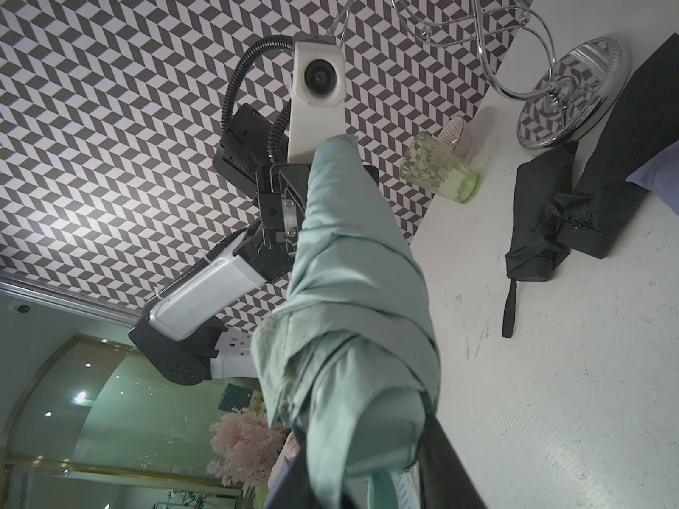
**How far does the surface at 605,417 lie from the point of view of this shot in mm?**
around 227 mm

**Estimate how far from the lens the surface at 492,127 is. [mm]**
around 537 mm

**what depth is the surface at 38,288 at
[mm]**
around 708 mm

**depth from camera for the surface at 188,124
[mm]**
around 604 mm

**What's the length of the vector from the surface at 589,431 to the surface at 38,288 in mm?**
around 1045 mm

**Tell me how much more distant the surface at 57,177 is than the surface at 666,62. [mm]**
around 378 mm

